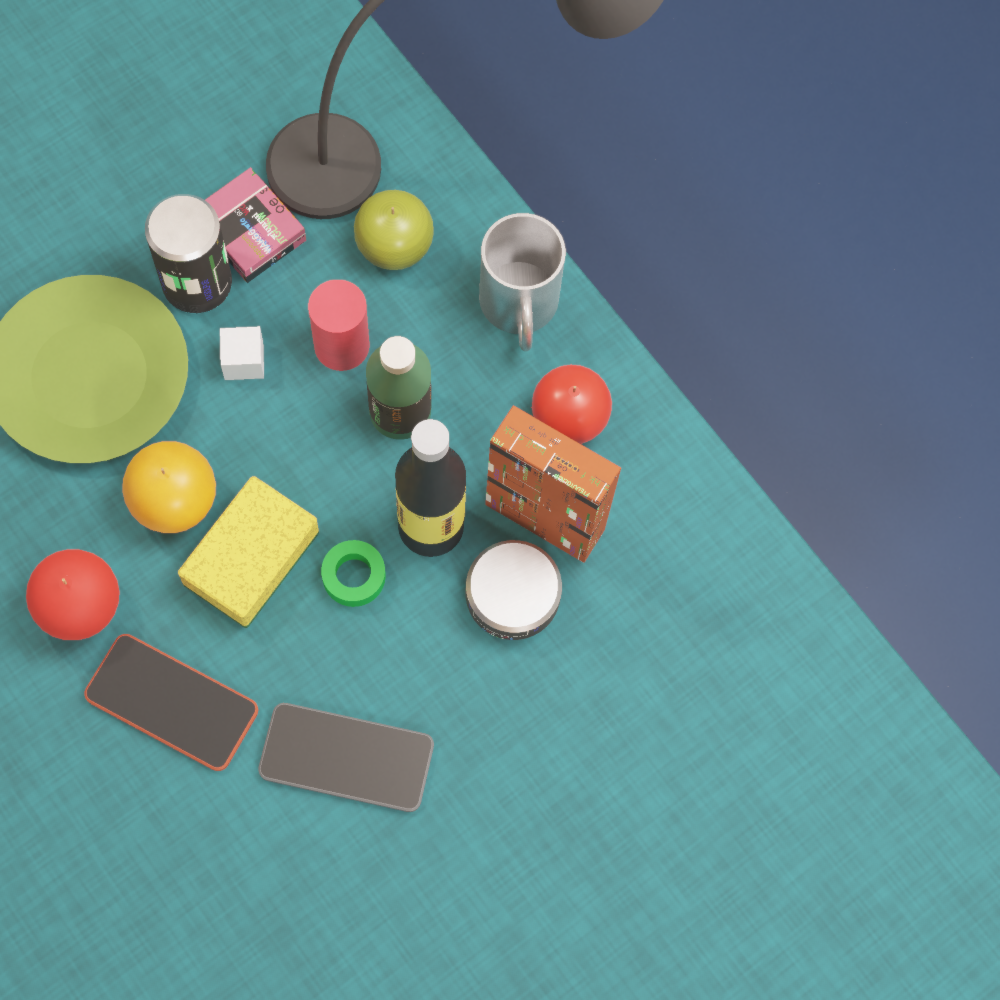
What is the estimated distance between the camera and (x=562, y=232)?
100.97 inches

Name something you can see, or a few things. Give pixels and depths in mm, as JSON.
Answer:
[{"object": "can", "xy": [189, 253], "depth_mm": 1743}, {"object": "box", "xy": [550, 483], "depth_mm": 1653}]

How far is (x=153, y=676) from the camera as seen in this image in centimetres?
173.8

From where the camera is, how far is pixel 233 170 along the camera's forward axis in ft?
6.25

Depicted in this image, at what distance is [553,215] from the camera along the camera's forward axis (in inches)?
101.26

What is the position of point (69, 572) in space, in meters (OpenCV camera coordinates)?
(-0.370, 0.062, 1.699)

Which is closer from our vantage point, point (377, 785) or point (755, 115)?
point (377, 785)

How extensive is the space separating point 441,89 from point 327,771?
1200 millimetres

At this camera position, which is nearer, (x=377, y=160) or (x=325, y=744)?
(x=325, y=744)

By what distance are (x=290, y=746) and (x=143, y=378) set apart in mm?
375

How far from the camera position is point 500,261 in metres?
1.87

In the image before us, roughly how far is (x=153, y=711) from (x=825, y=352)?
1.13m

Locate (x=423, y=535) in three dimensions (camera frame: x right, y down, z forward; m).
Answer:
(-0.067, 0.031, 1.729)

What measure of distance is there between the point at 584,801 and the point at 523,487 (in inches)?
10.99

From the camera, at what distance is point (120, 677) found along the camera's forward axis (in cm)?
173.7

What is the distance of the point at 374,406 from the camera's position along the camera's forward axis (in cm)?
177.1

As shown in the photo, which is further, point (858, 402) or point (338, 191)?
point (858, 402)

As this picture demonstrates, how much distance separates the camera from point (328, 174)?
1.89 meters
